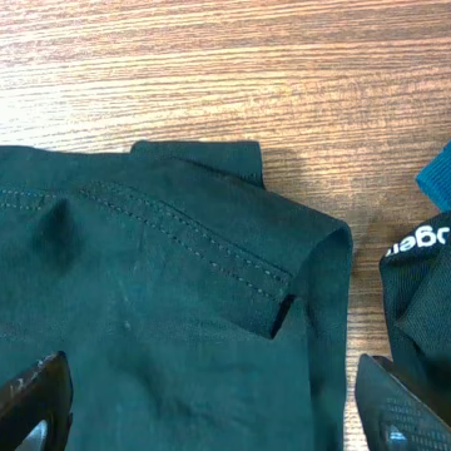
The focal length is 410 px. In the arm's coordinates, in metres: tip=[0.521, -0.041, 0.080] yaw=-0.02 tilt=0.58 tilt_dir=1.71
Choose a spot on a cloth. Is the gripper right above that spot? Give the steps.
Cloth: pixel (19, 252)
Spot straight below the gripper: (243, 332)
Gap right in the picture ≈ -0.098 m
Gap up in the picture ≈ 0.034 m
Picture right, in the arm's axes = (cos(yaw), sin(yaw)) = (cos(-0.02), sin(-0.02)) = (1.000, -0.020)
Picture up, in the arm's axes = (-sin(yaw), cos(yaw)) = (0.020, 1.000)
Move = gap right × picture right + gap up × picture up = -0.098 × (1.000, -0.020) + 0.034 × (0.020, 1.000) = (-0.097, 0.036) m
Target = tip + move = (0.521, -0.041) + (-0.097, 0.036) = (0.424, -0.005) m
Length of the move = √((-0.097)² + 0.036²) = 0.103 m
Lined up (within 0.02 m)? 0.103 ≥ 0.02, so no
